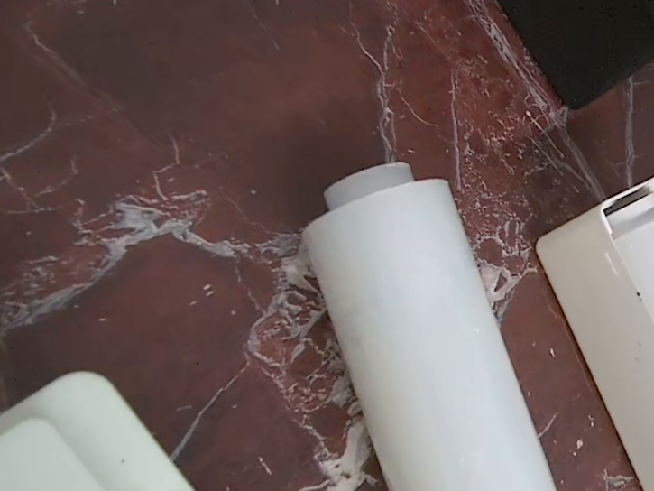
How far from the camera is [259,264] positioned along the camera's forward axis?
0.30 metres

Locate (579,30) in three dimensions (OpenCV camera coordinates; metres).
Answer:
(0.146, -0.120, 0.331)

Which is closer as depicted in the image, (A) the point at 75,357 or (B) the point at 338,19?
(A) the point at 75,357

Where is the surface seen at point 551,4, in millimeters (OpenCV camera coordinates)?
(132, -136, 340)

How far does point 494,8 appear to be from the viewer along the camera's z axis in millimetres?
382

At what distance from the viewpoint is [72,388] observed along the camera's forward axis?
194 millimetres

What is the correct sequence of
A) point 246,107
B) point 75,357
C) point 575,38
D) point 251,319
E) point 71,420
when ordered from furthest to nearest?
point 575,38 → point 246,107 → point 251,319 → point 75,357 → point 71,420

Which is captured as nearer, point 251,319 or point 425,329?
point 425,329

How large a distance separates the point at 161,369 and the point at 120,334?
20 millimetres

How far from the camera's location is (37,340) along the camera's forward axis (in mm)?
269

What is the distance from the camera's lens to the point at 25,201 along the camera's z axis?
0.28 m

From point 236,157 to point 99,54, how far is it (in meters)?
0.07

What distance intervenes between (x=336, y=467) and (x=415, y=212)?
114 millimetres

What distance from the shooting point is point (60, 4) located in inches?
11.92

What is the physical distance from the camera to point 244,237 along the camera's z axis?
0.30 m

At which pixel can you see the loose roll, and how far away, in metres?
[490, 471], 0.239 metres

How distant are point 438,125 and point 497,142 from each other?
0.04m

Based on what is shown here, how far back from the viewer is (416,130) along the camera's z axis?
0.34 meters
